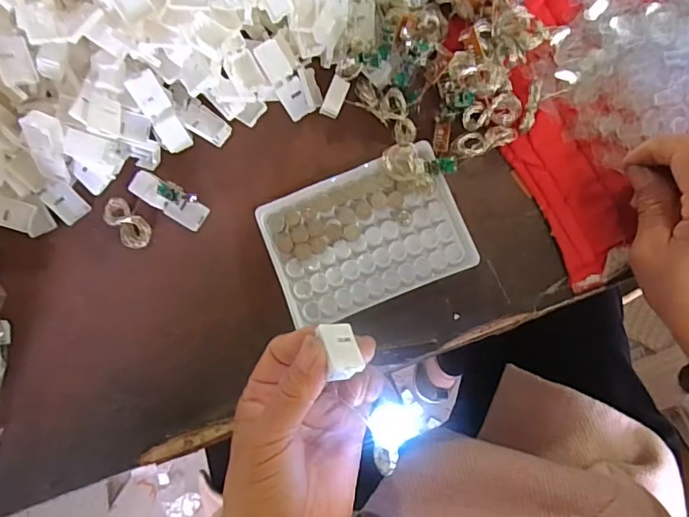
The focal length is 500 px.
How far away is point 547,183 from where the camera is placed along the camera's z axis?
0.33m

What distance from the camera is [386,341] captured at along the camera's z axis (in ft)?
1.10

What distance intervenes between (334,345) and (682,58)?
296mm

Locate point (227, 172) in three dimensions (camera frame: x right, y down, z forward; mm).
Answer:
(-83, -62, 369)

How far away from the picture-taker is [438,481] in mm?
365

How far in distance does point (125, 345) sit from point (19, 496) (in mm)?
120

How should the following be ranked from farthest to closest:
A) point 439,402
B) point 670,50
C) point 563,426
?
point 439,402
point 563,426
point 670,50

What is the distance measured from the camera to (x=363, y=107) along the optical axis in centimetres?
35.0

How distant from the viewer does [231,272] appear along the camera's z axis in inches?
14.11

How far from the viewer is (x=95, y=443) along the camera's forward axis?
1.153 feet

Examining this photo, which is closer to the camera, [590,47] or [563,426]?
[590,47]

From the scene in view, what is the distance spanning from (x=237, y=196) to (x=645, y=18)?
12.11 inches

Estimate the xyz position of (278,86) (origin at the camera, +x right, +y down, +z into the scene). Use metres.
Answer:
(-0.045, -0.118, 0.348)

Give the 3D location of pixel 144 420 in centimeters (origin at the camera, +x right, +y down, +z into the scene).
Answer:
(-13.5, 11.0, 35.2)

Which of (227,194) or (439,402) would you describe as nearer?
(227,194)

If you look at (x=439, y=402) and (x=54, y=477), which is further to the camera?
(x=439, y=402)

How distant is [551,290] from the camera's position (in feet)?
1.06

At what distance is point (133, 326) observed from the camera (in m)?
0.36

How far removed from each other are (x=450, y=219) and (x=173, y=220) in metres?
0.20

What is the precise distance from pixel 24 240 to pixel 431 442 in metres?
0.33

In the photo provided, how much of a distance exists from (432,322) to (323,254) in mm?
87

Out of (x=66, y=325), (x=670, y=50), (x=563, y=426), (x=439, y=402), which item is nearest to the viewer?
(x=670, y=50)

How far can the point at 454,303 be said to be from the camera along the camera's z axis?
33.3 cm
